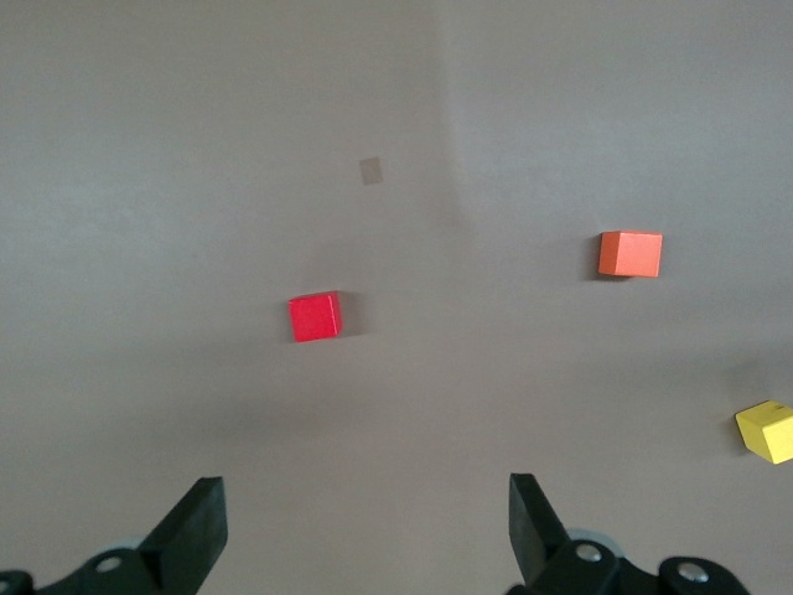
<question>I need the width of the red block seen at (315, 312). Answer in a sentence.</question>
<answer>A grasp on the red block seen at (315, 312) requires a jaw opening of about 0.05 m.</answer>
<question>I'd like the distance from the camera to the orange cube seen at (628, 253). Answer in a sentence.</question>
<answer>Relative to the camera, the orange cube seen at (628, 253) sits at a depth of 0.53 m.</answer>
